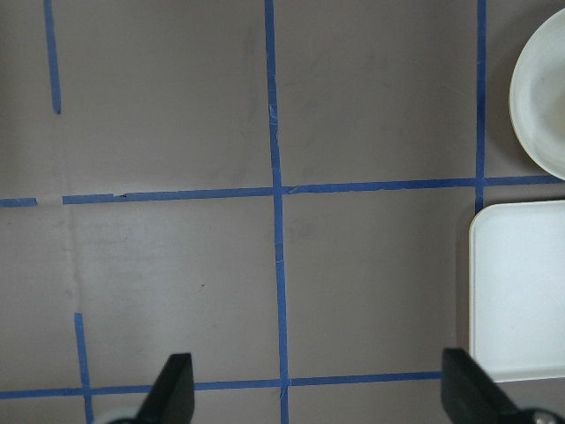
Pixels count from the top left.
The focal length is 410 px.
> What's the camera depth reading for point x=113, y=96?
Approximately 0.464 meters.
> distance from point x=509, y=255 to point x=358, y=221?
Approximately 0.187 meters.
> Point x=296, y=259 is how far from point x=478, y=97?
Approximately 0.281 meters.
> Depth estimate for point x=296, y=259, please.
Approximately 0.493 meters.
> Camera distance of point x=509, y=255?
Approximately 0.493 meters.
